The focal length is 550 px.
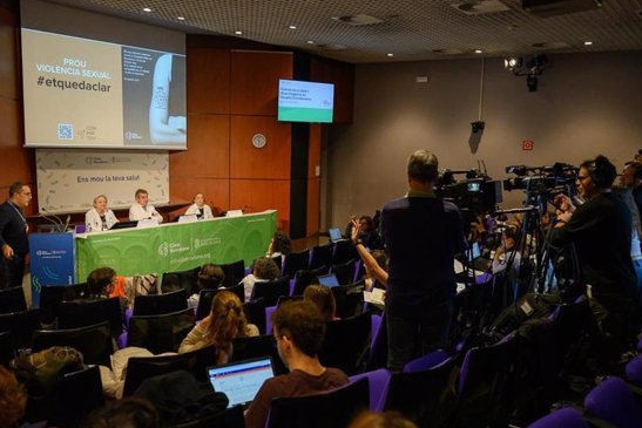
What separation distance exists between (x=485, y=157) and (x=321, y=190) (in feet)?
12.6

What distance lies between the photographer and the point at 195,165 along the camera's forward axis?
1037cm

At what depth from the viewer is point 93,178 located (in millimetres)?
8893

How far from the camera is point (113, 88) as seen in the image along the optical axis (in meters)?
8.85

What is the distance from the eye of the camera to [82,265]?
6232mm

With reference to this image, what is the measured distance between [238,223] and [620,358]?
5746 mm

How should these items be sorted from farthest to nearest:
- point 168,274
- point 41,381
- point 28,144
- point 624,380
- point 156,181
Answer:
point 156,181
point 28,144
point 168,274
point 624,380
point 41,381

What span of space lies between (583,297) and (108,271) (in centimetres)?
358

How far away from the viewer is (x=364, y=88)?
12.6 m

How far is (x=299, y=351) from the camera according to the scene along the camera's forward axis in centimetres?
236

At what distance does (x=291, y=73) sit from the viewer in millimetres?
10565

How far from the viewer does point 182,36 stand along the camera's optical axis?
9839 millimetres

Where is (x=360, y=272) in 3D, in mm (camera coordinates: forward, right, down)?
(6304, 452, 668)

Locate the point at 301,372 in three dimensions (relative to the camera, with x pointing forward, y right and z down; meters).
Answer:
(2.29, -0.08, 0.66)

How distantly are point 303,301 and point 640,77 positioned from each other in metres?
9.59

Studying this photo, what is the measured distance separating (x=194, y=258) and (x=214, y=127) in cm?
341

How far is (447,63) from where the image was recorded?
11549 millimetres

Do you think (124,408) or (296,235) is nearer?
(124,408)

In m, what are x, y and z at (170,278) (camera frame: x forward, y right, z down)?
(5.54, -1.51, 0.65)

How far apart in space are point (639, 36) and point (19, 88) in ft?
29.9

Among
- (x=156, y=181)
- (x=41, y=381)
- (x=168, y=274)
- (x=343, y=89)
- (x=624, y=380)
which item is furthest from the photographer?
(x=343, y=89)

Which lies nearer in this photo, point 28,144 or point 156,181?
point 28,144

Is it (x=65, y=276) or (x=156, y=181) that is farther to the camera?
(x=156, y=181)
